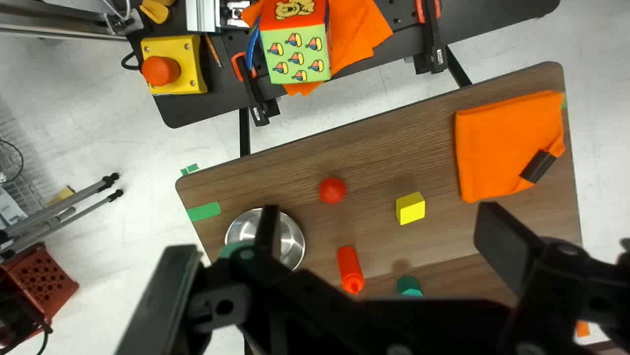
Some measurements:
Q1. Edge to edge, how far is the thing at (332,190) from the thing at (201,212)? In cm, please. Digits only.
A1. 18.2

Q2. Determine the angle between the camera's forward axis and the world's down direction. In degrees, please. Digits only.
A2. 21

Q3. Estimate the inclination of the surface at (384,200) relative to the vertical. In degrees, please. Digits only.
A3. 90

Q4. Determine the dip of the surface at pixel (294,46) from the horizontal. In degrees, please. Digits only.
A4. 36

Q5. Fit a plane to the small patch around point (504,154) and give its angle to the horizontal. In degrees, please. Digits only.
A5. 1

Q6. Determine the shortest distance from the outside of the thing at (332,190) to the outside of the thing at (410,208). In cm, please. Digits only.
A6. 8.4

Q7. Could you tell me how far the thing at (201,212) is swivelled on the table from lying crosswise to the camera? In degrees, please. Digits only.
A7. 16

